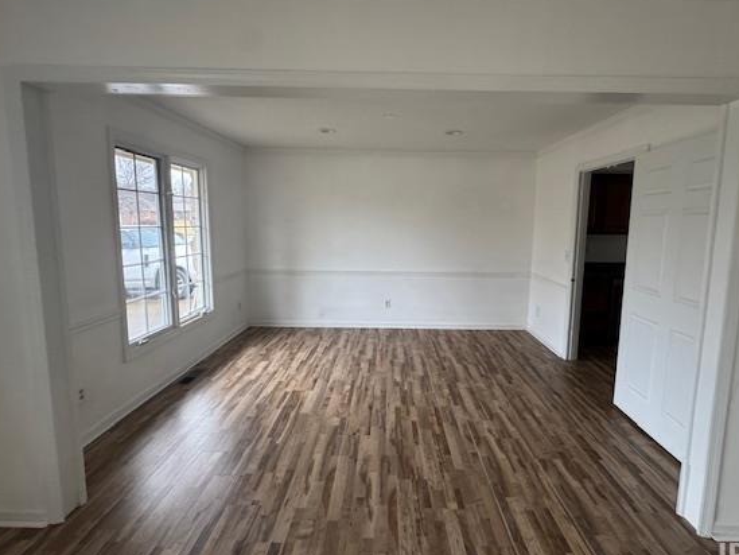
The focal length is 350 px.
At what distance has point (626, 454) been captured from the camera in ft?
7.72

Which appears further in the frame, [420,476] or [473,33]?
[420,476]

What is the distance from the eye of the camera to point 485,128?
3.43m

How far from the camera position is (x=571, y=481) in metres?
2.12

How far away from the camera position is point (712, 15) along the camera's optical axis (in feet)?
4.52

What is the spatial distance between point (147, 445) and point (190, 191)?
2.44 m

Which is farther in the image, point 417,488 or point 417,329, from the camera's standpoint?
point 417,329

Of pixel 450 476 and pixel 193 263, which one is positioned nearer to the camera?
pixel 450 476

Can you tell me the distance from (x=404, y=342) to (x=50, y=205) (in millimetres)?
3576

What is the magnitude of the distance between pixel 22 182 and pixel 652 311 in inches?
152

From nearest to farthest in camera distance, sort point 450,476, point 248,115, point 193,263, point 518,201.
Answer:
point 450,476
point 248,115
point 193,263
point 518,201

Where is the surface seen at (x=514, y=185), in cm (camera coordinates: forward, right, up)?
(466, 202, 128)

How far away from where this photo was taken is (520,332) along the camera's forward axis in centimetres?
491

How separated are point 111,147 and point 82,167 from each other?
29 cm

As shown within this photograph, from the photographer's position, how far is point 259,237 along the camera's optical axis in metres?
5.04

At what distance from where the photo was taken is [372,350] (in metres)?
4.25

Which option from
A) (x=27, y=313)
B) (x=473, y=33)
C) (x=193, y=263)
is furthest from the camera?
(x=193, y=263)

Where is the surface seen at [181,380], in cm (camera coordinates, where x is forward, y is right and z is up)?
(354, -178, -97)

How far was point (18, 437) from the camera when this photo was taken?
1.89 metres

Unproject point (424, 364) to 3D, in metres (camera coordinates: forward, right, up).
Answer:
(3.85, 0.62, -0.94)

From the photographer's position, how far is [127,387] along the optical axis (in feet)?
9.67

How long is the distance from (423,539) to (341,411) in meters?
1.28

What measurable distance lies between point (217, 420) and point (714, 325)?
10.5 ft
